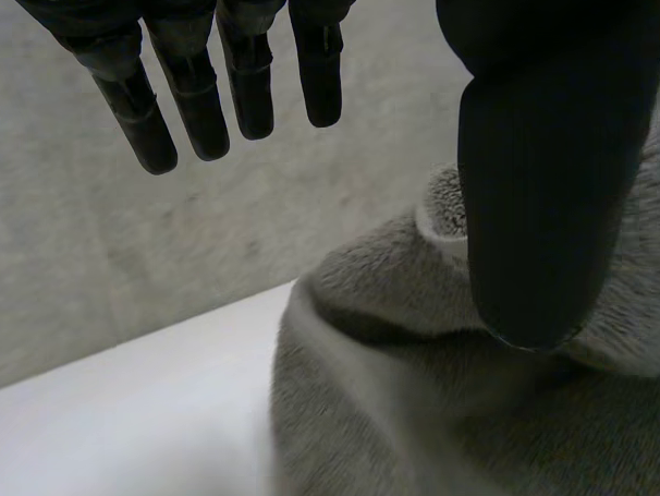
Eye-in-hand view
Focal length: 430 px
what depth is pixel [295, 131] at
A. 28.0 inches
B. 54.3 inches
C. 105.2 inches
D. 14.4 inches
A.
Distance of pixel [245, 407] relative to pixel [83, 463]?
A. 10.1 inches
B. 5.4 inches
B.
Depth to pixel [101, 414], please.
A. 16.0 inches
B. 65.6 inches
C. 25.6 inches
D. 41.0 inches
A.
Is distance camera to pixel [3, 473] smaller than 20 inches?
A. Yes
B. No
A.
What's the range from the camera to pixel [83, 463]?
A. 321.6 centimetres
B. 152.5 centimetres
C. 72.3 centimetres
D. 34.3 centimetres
D.
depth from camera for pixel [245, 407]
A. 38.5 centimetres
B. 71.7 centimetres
A.
